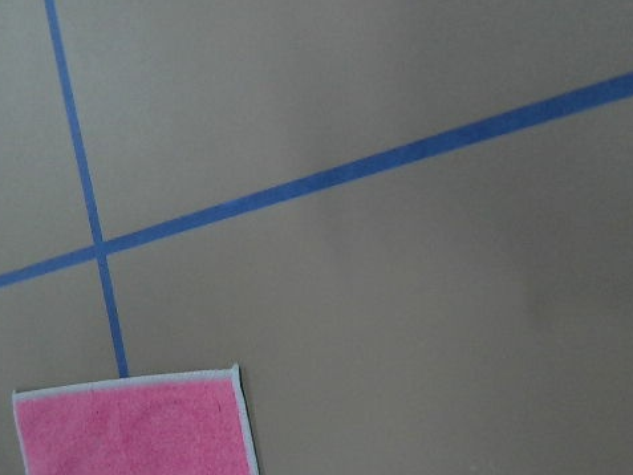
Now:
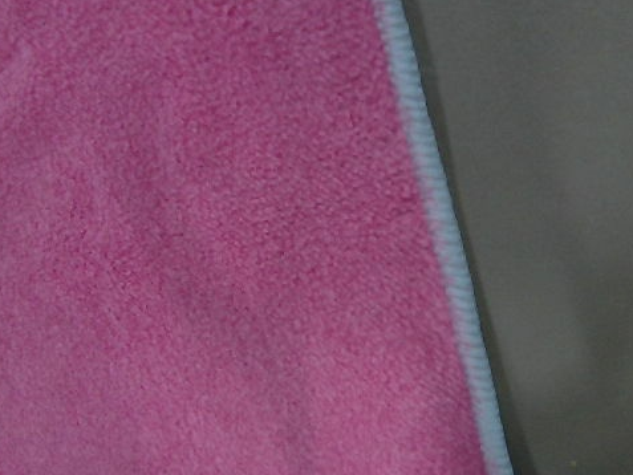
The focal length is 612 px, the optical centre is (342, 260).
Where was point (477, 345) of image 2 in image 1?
out of view
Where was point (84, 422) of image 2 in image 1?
out of view
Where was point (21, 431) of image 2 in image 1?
out of view
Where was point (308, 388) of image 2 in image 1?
out of view
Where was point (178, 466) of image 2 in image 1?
out of view
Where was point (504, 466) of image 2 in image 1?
out of view
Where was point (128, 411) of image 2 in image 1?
out of view
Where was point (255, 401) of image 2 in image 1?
out of view
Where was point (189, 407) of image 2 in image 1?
out of view
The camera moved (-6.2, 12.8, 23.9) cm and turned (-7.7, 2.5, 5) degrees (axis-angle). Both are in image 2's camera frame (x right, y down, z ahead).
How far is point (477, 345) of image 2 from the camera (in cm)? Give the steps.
In image 1: out of view, so can't triangulate
Depth by eye ≈ 14.7 cm
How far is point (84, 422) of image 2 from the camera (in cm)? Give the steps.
In image 1: out of view, so can't triangulate
Depth by eye ≈ 22.0 cm
